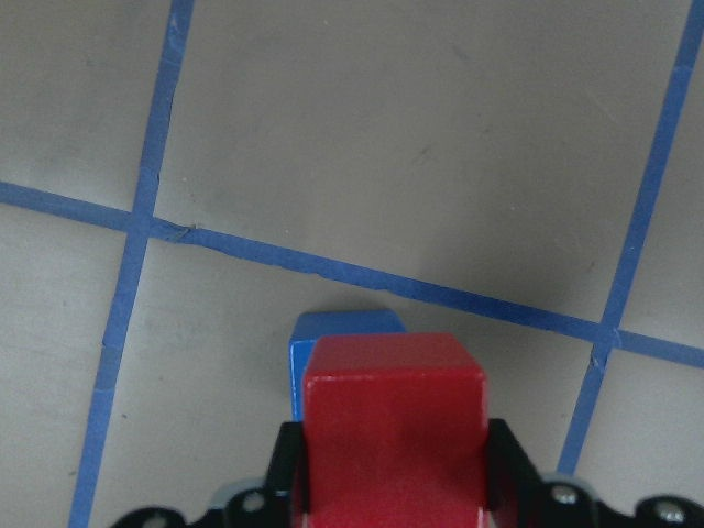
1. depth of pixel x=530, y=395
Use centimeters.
Approximately 26.1 centimeters
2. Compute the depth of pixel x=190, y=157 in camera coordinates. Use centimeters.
Approximately 24.0 centimeters
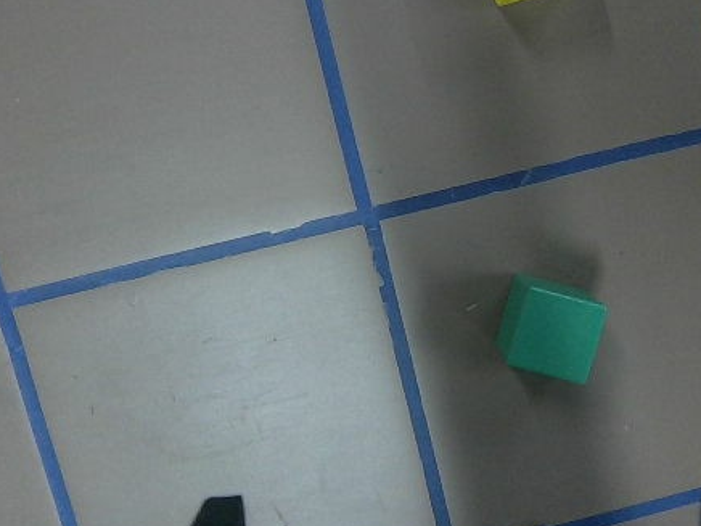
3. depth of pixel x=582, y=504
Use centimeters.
Approximately 49.9 centimeters
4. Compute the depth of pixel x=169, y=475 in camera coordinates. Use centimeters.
Approximately 50.6 centimeters
